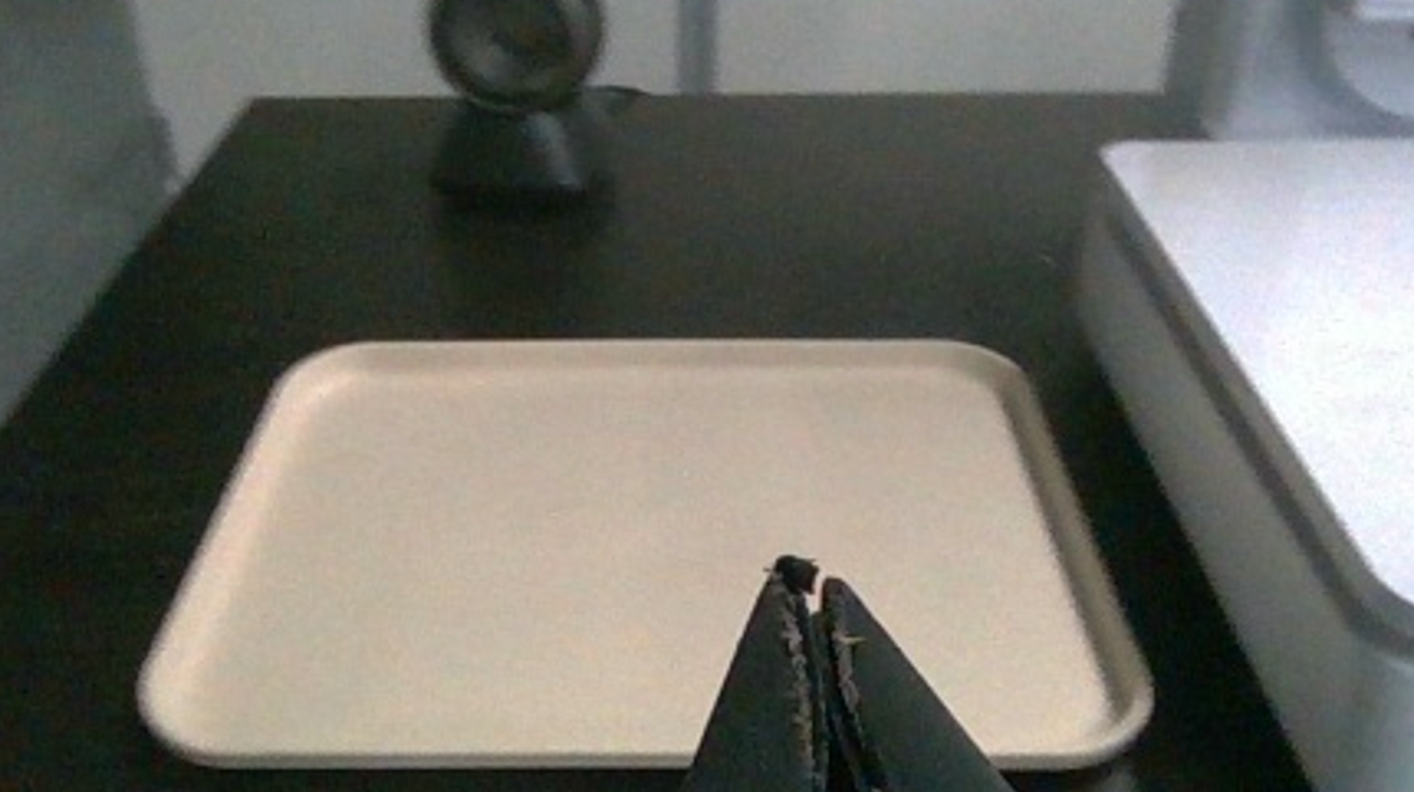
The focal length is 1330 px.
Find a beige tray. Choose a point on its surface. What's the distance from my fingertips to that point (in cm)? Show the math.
Where the fingertips would meet: at (800, 645), depth ≈ 10.0 cm
Beige tray: at (488, 550), depth ≈ 46.9 cm
Forward = object depth - fingertip depth = 46.9 - 10.0 = 36.9 cm
Right of the fingertips ≈ -7.9 cm
Down from the fingertips ≈ 5.0 cm
Straight-line distance = √(forward² + right² + down²) = √(36.9² + (-7.9)² + 5.0²) = 38.1 cm
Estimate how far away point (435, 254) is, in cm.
65.2
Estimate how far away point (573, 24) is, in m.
0.660
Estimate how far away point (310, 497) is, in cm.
49.2
